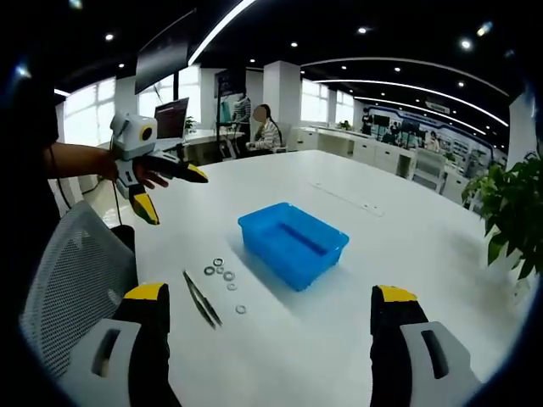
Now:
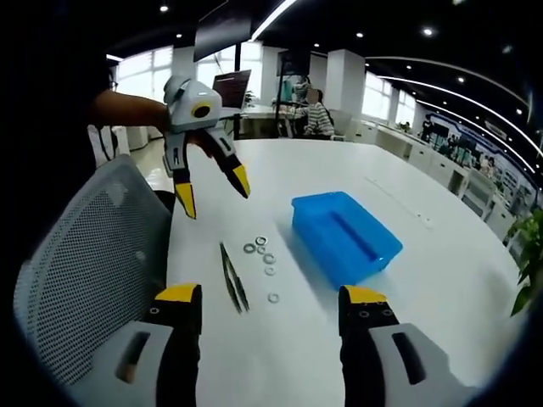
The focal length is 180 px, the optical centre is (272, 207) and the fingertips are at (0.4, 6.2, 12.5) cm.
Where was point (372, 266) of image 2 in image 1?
[322, 262]
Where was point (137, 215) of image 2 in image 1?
[104, 258]
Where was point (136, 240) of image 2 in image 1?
[106, 280]
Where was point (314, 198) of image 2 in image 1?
[258, 214]
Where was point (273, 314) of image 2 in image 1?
[243, 323]
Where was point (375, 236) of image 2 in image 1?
[321, 235]
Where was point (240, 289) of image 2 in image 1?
[209, 308]
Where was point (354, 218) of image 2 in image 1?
[299, 223]
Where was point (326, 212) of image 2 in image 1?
[272, 224]
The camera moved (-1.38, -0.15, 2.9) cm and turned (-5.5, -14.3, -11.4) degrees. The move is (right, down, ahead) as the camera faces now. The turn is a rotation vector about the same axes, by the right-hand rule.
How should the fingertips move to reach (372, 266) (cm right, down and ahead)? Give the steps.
In image 1: (322, 262)
Lens distortion: too large to triangulate
Depth: about 18.8 cm
Right of the camera: about 12.2 cm
Down from the camera: about 7.2 cm
From the fingertips = (right, down, depth) - fingertips = (12.2, 7.2, 18.8) - (0.4, 6.2, 12.5) = (11.8, 1.0, 6.3) cm
Between the fingers? no
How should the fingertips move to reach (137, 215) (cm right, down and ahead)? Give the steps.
In image 1: (104, 258)
Lens distortion: too large to triangulate
Depth: about 23.7 cm
Right of the camera: about -22.4 cm
Down from the camera: about 1.3 cm
From the fingertips = (right, down, depth) - fingertips = (-22.4, 1.3, 23.7) - (0.4, 6.2, 12.5) = (-22.8, -4.9, 11.2) cm
Between the fingers? no
